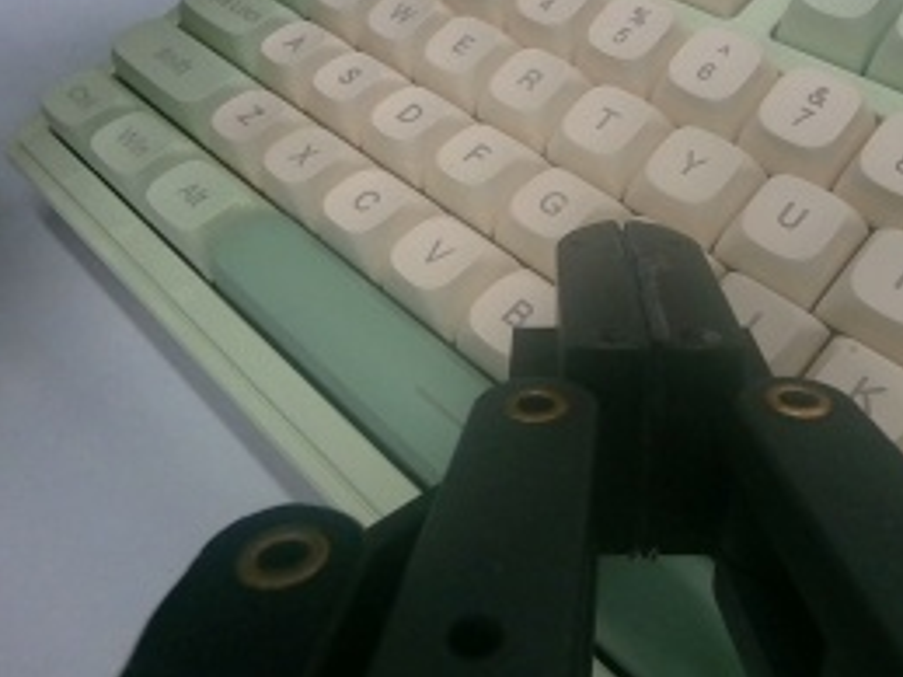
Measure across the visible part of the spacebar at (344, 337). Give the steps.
True size ≈ 1.7 cm
Opposite edges: (311, 376), (382, 294)
Size in pixels = √((382 − 311)² + (376 − 294)²) = 108 px
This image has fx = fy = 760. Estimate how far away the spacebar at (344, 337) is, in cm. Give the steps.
Depth = focal length × true size / size in pixels = 760 × 1.7 / 108 = 12.0 cm
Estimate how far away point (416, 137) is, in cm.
13.8
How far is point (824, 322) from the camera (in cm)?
11.1
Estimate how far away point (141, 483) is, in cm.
13.9
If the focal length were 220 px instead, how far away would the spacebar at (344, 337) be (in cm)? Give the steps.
Depth = focal length × true size / size in pixels = 220 × 1.7 / 108 = 3.5 cm
